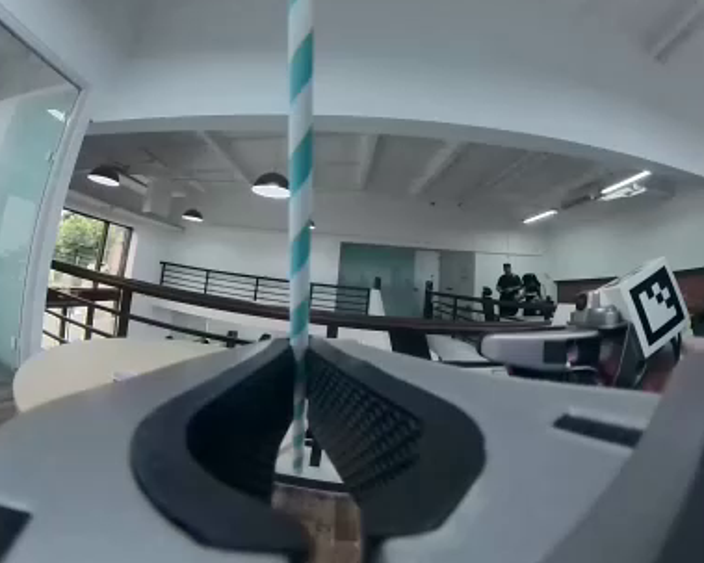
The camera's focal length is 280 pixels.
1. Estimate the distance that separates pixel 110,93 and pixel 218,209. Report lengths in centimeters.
531.6 cm
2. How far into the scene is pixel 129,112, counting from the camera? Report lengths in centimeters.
131.5 cm
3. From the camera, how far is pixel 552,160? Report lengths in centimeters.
446.4 cm
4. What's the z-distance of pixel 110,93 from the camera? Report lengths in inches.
50.8 in
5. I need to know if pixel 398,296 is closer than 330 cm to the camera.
no
